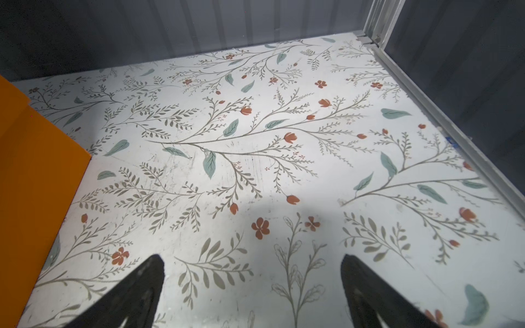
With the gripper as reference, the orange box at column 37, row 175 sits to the left.
